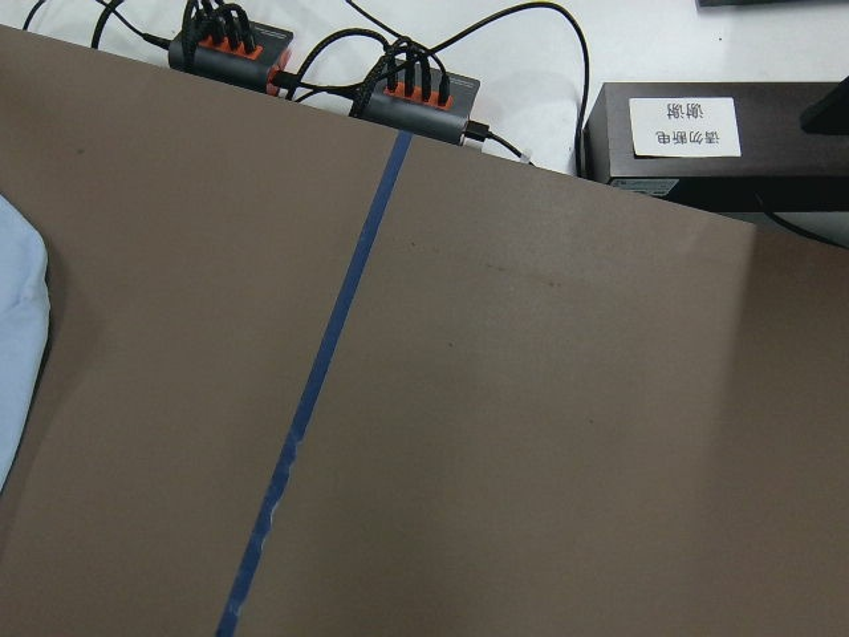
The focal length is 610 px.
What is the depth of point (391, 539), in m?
0.369
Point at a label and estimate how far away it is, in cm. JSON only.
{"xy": [670, 126], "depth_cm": 46.8}
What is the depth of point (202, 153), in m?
0.432
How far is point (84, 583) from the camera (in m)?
0.366
